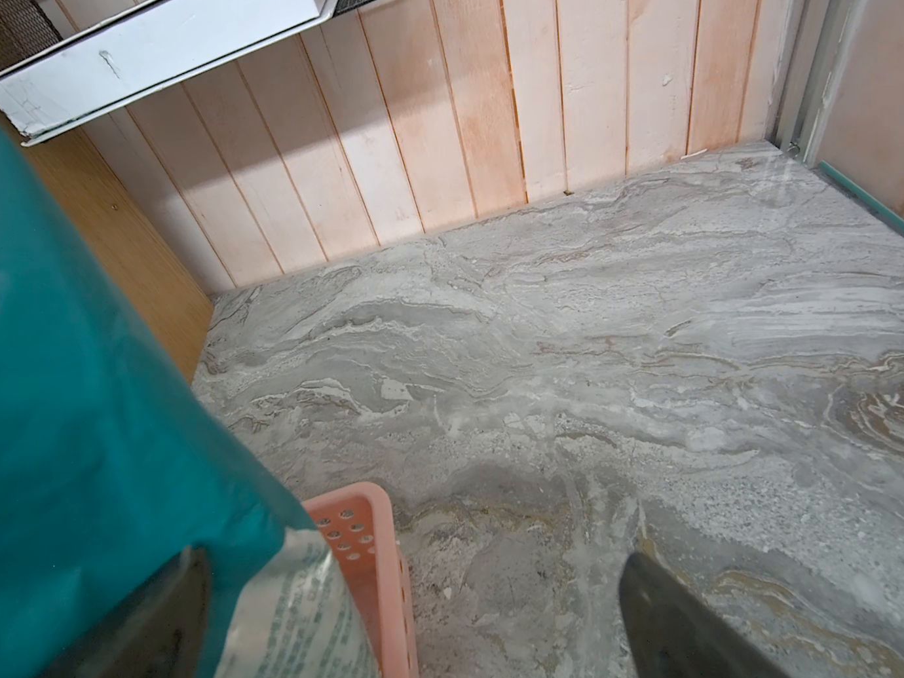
1. The pink basket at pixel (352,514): left or right of the hand?
left
2. 6 centimeters forward along the gripper axis — would that still leave it short of the pink basket?
yes
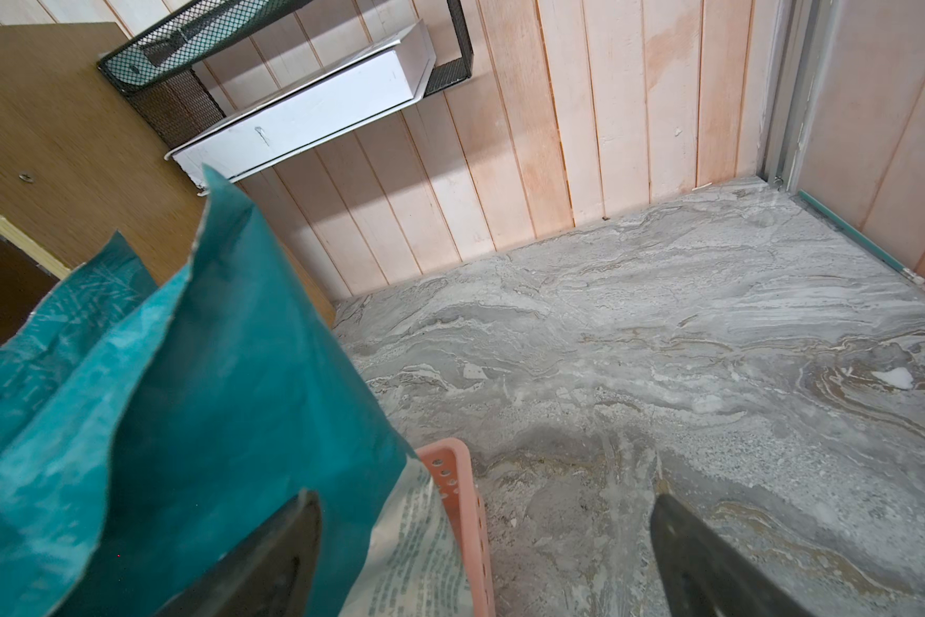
3. The teal bag at pixel (152,400): left or right of the hand?
left
